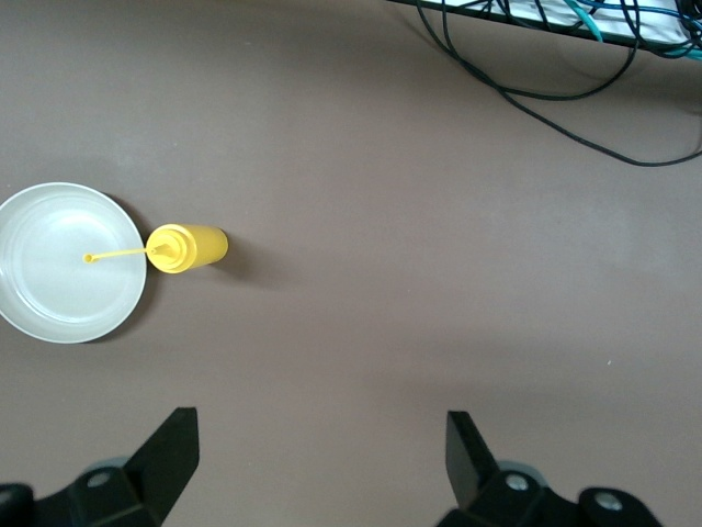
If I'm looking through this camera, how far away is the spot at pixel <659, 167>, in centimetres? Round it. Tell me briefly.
The spot at pixel <659, 167> lies at roughly 57 centimetres from the camera.
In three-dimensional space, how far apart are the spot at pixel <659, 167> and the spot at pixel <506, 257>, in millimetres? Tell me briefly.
Between the spot at pixel <659, 167> and the spot at pixel <506, 257>, the distance is 245 millimetres.
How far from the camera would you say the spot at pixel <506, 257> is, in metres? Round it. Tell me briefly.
The camera sees the spot at pixel <506, 257> at a depth of 0.57 metres.
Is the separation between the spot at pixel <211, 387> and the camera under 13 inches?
No
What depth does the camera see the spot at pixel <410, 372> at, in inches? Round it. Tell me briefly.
The camera sees the spot at pixel <410, 372> at a depth of 23 inches.
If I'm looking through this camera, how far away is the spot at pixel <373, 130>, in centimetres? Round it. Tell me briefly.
From where the picture was taken, the spot at pixel <373, 130> is about 55 centimetres away.
